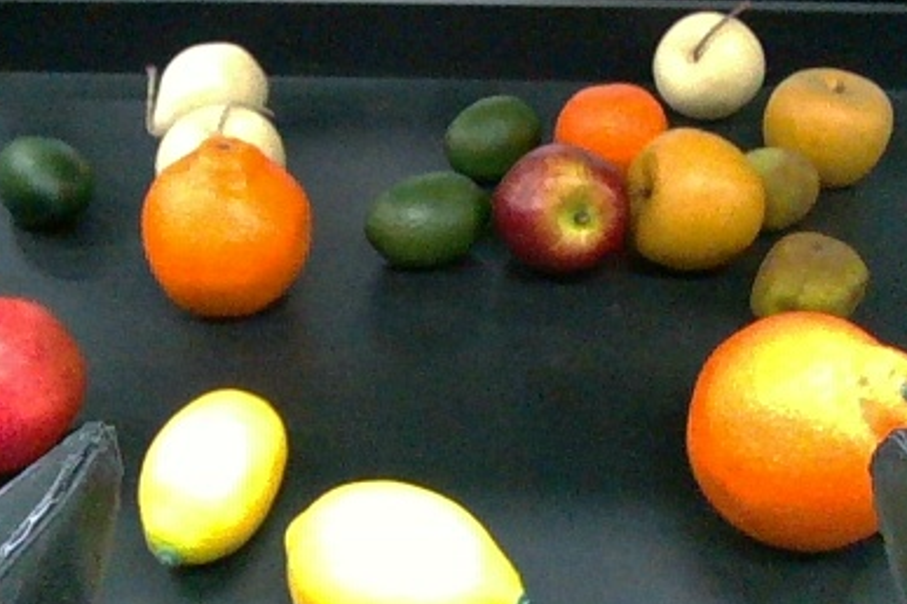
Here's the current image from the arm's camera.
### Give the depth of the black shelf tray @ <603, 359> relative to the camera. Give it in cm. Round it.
It's about 53 cm away.

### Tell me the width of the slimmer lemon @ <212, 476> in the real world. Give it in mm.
About 64 mm.

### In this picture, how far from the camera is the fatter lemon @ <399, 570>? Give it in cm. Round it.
Close to 34 cm.

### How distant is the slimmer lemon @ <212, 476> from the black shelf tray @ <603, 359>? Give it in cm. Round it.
Straight line: 24 cm.

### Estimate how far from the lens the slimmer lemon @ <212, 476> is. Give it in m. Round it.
Looks like 0.39 m.

